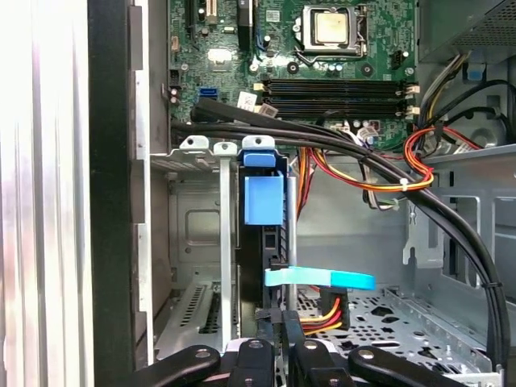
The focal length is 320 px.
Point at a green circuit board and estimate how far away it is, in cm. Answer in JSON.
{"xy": [391, 18], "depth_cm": 31.9}
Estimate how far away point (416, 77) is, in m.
0.325
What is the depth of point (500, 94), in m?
0.336
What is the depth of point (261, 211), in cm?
17.2
